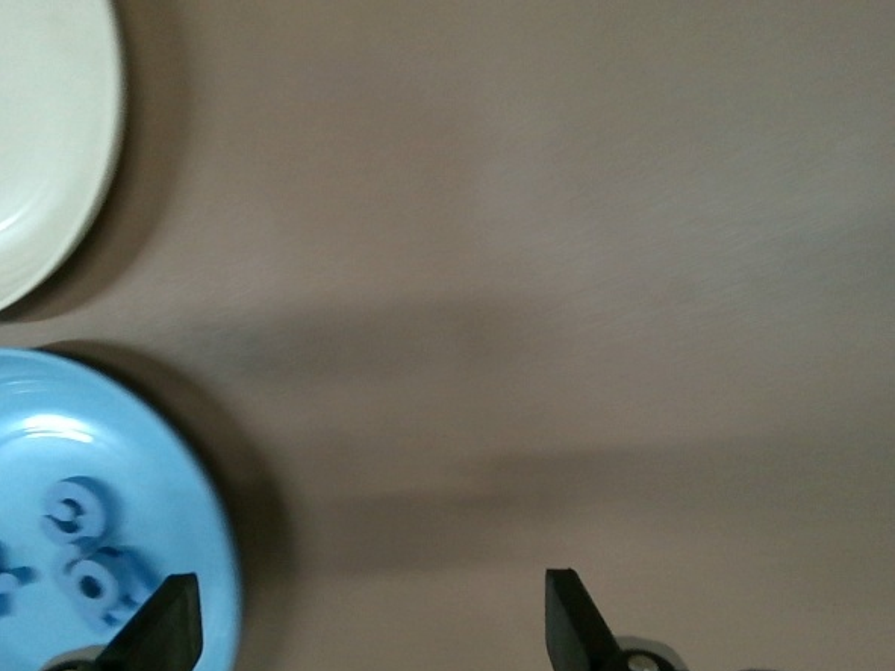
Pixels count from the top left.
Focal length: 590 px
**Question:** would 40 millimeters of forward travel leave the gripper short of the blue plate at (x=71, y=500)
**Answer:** Yes.

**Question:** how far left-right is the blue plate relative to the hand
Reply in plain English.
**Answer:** It's 139 millimeters to the left.

